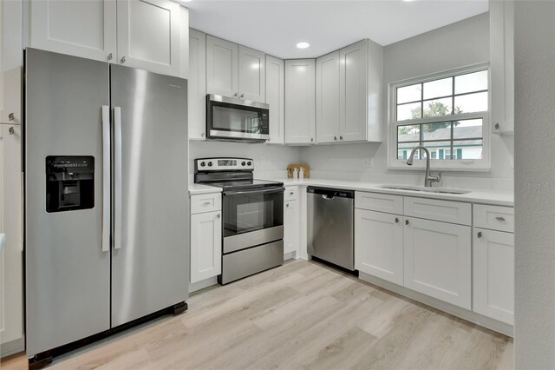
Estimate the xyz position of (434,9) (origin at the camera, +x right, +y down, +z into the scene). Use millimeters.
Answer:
(1319, -1465, 2426)

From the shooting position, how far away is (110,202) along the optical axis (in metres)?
1.81

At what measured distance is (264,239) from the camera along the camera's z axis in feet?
9.77

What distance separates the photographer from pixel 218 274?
8.74 feet

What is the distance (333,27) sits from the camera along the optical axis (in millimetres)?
2738

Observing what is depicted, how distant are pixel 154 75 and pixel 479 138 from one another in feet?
8.90

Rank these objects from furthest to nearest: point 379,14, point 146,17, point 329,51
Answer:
1. point 329,51
2. point 379,14
3. point 146,17

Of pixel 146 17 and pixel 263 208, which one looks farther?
pixel 263 208

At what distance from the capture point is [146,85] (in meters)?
1.95

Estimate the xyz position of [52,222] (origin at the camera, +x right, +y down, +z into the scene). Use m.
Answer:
(-1.28, 0.21, 1.64)

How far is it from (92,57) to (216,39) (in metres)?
1.36

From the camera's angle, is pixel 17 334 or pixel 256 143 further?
pixel 256 143

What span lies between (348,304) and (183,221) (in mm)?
1467

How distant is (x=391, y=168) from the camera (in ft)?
10.3

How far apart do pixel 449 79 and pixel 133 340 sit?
339 cm

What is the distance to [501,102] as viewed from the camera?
6.48 feet

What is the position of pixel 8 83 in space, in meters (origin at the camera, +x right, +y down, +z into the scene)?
(-1.49, -0.56, 1.61)

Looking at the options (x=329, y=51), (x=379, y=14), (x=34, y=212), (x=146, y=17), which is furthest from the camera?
(x=329, y=51)

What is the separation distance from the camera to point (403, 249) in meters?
2.44

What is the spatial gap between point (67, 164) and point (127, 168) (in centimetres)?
32

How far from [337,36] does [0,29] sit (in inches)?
102

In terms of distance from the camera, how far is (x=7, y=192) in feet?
5.34

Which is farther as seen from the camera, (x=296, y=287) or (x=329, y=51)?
(x=329, y=51)
